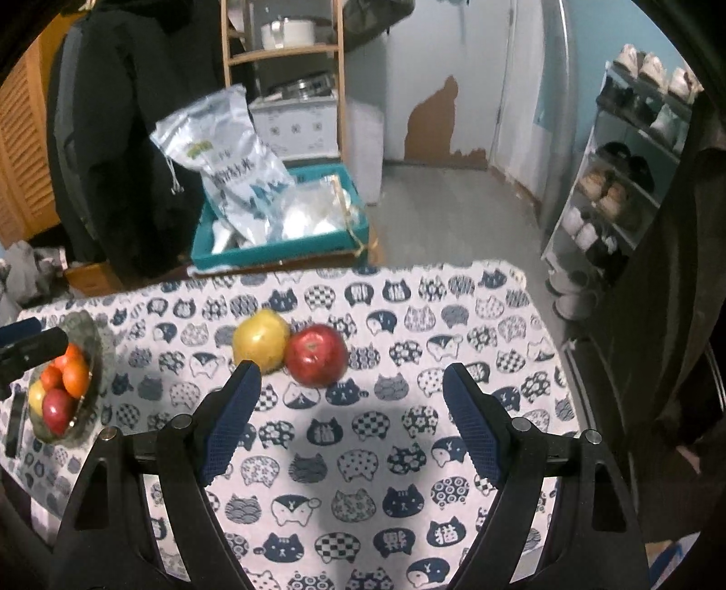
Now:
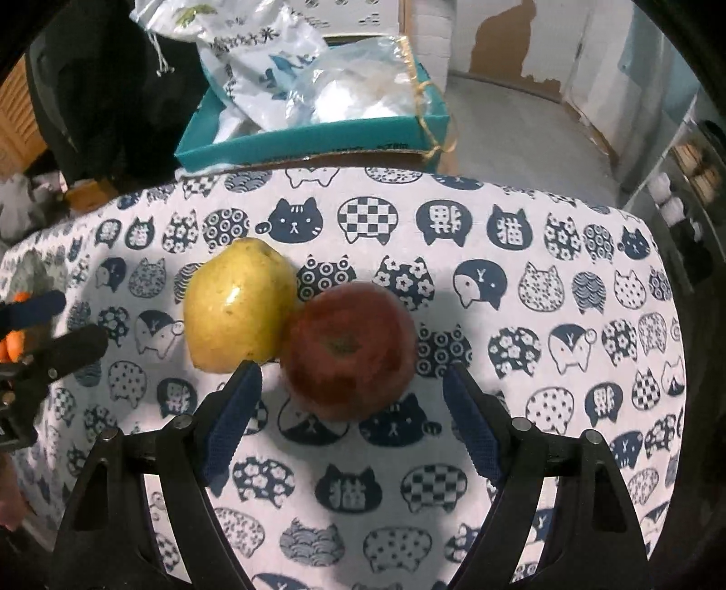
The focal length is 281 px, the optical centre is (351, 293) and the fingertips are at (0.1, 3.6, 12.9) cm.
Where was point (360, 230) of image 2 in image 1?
[317, 303]
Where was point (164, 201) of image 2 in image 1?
[200, 289]
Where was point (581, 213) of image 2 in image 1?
[446, 272]
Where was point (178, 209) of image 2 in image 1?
[211, 295]
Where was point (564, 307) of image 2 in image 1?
[436, 326]
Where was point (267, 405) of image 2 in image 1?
[276, 392]
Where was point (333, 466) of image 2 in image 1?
[314, 419]
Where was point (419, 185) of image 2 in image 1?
[345, 277]
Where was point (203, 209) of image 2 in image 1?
[229, 295]
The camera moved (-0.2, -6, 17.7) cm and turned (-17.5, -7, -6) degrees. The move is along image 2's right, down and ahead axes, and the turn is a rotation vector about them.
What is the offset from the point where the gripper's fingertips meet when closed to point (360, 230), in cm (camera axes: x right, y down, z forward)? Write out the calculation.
Same point in image 1: (317, 303)
Lens distortion: small
With the camera's turn undone = (317, 303) rotated by (17.5, 7, 6) degrees = (355, 214)
Shift in y = 214 - 230 = -16 px
Pixels from centre = 214 - 293 = -79 px
Depth = (focal length * move down - pixels from centre * move ahead) / shift = (281 * (-6) - (-79) * 17.7) / (-16) = (-1686 - (-1398.3)) / (-16) = -287.7 / (-16) = 18.0 cm
Right of the camera: about 0.7 cm
Down from the camera: about -4.2 cm
From the fingertips = (right, down, depth) - fingertips = (0.7, -4.2, 18.0) - (0.1, 3.6, 12.9) = (0.6, -7.8, 5.1) cm
Between the fingers? no
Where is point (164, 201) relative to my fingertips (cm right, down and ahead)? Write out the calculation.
Same point in image 1: (200, 289)
Lens distortion: too large to triangulate
Depth by eye: about 20.5 cm
Right of the camera: about -17.0 cm
Down from the camera: about -8.5 cm
From the fingertips = (right, down, depth) - fingertips = (-17.0, -8.5, 20.5) - (0.1, 3.6, 12.9) = (-17.1, -12.1, 7.6) cm
Between the fingers? no
